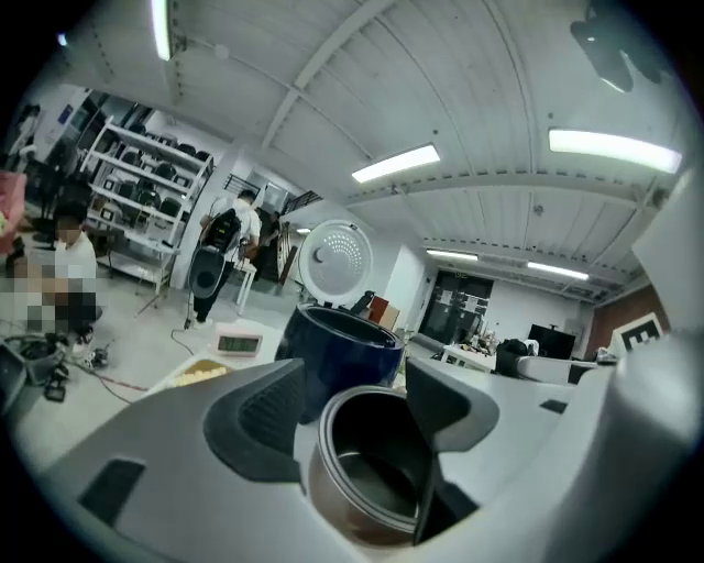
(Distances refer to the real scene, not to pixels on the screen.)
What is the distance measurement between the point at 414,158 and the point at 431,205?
150.6 cm

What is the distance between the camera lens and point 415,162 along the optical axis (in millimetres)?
1469

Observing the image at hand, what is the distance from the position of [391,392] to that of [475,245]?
409.7 centimetres

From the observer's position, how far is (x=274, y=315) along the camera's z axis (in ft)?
9.613

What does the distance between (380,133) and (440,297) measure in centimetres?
475.5

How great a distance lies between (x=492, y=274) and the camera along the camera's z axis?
3.857 metres

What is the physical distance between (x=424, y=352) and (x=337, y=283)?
15.132 ft

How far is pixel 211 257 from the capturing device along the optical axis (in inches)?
48.57

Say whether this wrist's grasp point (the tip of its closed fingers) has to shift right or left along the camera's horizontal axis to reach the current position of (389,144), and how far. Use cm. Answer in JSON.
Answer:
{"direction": "right", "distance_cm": 42.1}

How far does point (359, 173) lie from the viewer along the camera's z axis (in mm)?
1973

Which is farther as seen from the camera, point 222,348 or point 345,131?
point 345,131

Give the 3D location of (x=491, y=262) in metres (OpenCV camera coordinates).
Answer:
(3.359, -0.427, 3.473)

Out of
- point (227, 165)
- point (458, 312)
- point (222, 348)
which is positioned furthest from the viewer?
point (458, 312)

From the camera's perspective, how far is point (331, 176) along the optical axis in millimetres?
2939

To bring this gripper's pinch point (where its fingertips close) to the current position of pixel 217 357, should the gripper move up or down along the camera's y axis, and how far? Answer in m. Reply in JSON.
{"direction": "down", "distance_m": 0.147}

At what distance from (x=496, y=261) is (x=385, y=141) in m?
3.749

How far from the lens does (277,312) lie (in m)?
3.124

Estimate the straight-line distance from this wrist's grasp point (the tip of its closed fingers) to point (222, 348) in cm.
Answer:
44.0

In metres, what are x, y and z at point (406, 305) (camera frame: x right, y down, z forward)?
(1.390, 0.722, 4.485)

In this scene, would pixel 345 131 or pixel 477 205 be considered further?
pixel 477 205

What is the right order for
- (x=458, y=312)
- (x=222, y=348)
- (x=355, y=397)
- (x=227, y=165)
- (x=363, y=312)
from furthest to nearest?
(x=458, y=312), (x=363, y=312), (x=227, y=165), (x=222, y=348), (x=355, y=397)

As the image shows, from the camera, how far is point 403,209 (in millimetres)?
3227

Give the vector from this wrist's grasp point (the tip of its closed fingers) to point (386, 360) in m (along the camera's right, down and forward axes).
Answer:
(0.046, 0.093, 0.169)

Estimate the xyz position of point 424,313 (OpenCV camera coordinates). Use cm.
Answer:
(220.5, 113.5, 514.7)

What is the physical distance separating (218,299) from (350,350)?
3.168m

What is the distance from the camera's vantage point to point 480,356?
1715 mm
